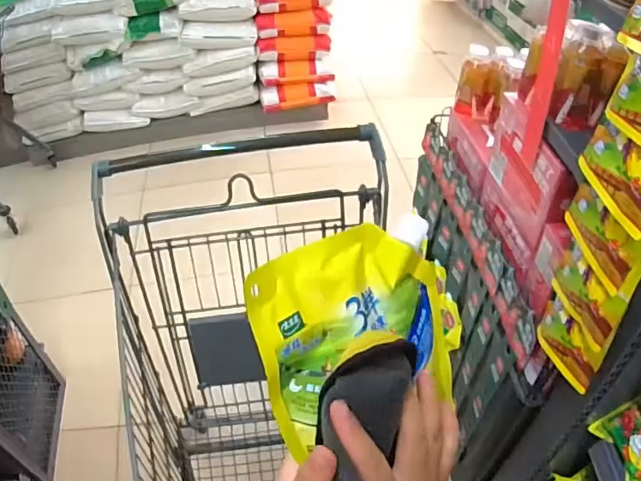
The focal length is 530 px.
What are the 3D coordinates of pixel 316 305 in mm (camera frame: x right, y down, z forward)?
(-2, 37, 301)

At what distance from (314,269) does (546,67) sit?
0.715m

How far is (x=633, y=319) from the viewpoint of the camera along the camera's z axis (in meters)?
0.626

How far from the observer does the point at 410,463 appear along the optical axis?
0.300 meters

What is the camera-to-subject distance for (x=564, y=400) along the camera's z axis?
0.827 m

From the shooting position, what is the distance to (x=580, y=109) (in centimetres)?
81.6

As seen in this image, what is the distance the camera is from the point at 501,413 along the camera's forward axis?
104.4 cm

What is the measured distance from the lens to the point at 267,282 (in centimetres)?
28.2

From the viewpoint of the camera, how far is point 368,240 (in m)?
0.331

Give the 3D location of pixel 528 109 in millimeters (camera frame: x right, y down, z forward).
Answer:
(393, -257, 929)

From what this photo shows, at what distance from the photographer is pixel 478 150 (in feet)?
3.953

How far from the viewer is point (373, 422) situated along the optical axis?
0.287 meters

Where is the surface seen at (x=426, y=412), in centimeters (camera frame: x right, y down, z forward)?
(6.7, 10.5, 31.1)
